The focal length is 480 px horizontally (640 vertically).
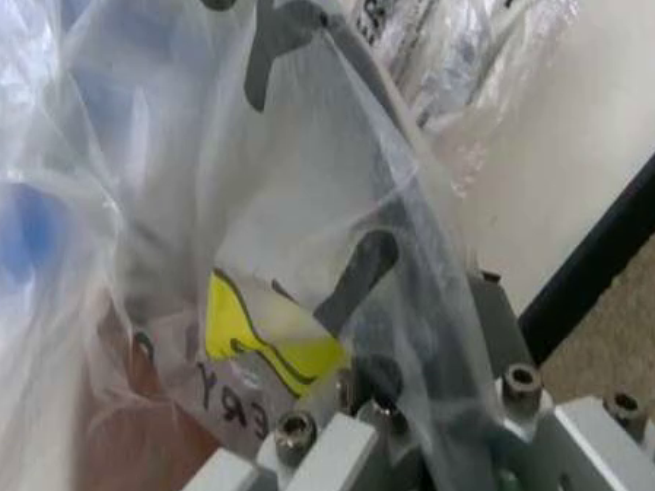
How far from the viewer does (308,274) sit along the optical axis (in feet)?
0.348

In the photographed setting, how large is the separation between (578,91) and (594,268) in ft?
0.434

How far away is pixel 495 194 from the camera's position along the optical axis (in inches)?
15.11

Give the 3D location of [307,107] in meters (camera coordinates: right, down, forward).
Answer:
(-0.004, -0.021, 0.096)

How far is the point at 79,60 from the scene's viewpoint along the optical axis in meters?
0.127

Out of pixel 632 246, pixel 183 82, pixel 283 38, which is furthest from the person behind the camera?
pixel 632 246

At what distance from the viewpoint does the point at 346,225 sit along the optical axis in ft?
0.320

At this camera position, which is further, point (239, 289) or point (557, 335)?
point (557, 335)

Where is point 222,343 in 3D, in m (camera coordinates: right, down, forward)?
(-0.031, 0.022, 0.144)

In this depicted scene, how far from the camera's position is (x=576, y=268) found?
417 millimetres

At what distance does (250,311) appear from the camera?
12.9 cm

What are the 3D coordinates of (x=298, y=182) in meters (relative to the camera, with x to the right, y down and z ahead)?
(-0.006, -0.010, 0.104)

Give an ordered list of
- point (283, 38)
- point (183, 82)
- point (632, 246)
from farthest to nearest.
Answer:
point (632, 246)
point (183, 82)
point (283, 38)

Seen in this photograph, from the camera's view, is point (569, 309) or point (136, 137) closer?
point (136, 137)

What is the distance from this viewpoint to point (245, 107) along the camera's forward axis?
0.106 metres

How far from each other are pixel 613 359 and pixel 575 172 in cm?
13.2

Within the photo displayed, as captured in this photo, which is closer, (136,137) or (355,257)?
(355,257)

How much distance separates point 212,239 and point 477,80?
0.799ft

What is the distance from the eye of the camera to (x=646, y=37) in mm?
344

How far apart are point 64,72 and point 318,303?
0.271ft

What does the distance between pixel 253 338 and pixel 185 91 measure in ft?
0.168

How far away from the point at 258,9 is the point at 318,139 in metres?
0.021

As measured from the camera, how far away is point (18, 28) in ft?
0.428
